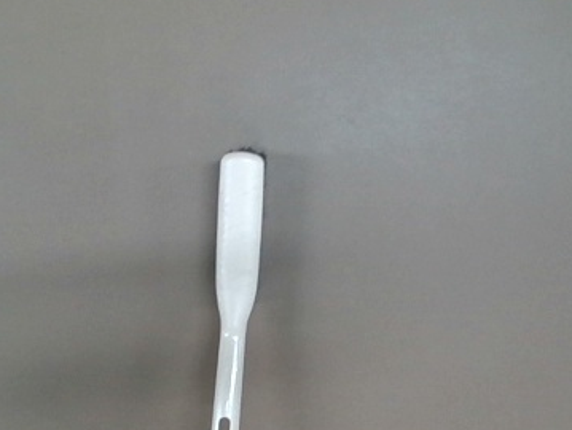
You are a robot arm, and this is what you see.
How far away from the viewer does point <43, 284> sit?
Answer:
60.1 cm
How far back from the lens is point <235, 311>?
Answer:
55.3 cm
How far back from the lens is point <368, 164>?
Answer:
58.6 cm
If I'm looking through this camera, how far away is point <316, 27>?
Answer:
57.7 cm
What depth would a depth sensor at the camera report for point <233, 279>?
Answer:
55.1 cm
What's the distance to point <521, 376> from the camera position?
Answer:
59.8 cm
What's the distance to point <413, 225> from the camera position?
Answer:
58.9 cm
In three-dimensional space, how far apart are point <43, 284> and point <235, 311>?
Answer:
19.6 cm
